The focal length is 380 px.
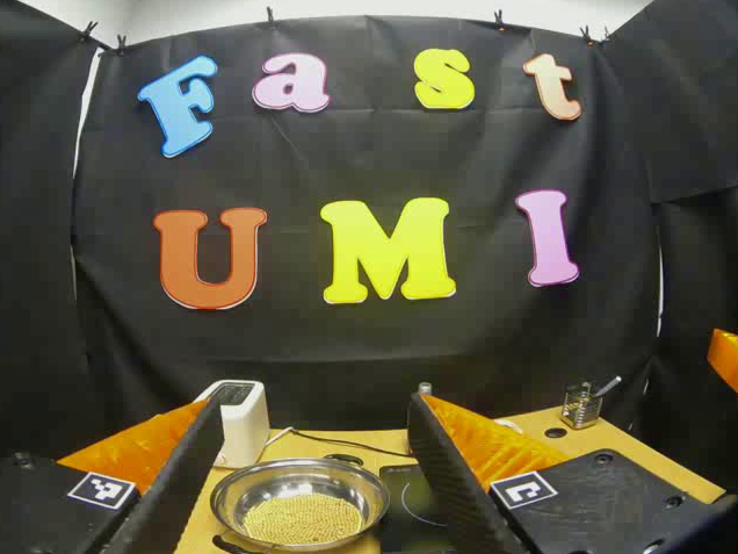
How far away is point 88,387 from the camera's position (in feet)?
2.51

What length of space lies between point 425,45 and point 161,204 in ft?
3.19

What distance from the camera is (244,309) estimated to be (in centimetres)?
89.5

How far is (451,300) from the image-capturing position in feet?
3.05

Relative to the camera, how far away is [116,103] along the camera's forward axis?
2.799 ft

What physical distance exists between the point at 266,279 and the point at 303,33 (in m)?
0.89

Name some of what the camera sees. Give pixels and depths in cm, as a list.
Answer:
- square markers [102, 489]: 6.0 cm

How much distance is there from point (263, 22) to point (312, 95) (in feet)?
1.29

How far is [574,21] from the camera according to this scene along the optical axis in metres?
0.95

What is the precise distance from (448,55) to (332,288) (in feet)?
2.91

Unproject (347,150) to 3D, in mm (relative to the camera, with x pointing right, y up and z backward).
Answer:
(-52, 381, -934)

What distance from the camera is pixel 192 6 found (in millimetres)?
1076

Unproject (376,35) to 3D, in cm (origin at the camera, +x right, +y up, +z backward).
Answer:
(5.0, 85.0, -93.5)

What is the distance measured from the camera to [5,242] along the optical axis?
57.6 centimetres

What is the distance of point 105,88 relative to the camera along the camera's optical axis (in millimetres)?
848
